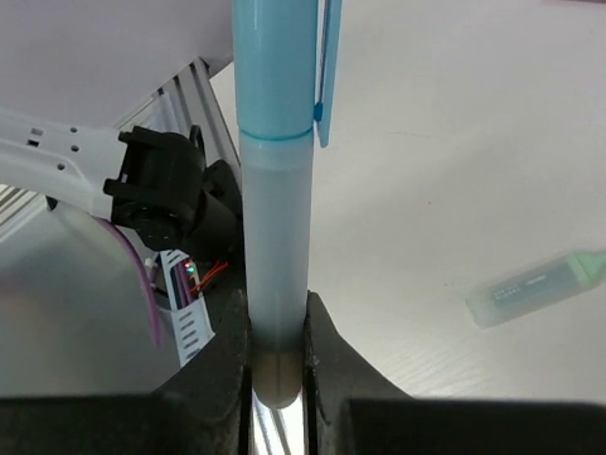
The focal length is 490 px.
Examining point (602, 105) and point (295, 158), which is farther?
point (602, 105)

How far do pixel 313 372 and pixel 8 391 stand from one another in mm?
644

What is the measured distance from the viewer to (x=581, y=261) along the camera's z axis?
33.4 centimetres

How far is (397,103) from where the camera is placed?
48.1 centimetres

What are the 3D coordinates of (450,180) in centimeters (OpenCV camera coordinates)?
(12.4, -3.9, 41.8)

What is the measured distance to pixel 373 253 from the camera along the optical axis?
42.5 cm

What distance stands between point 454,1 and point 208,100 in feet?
1.026

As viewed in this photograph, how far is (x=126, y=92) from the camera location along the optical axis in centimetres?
69.4

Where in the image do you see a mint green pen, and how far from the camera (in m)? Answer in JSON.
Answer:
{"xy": [543, 286], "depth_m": 0.340}

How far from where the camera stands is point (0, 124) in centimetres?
36.0

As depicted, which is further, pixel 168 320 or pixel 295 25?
pixel 168 320

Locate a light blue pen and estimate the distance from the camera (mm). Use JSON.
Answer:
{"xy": [272, 223], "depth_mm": 97}

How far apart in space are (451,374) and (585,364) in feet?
0.277

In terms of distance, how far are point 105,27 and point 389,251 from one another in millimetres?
468

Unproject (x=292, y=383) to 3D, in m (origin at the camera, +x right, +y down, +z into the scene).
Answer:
(-0.003, 0.040, 0.125)

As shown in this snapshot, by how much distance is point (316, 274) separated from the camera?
0.445 meters

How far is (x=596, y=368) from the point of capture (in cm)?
31.2

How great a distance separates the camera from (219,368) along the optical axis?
0.293 ft

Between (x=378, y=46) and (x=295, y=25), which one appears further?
(x=378, y=46)
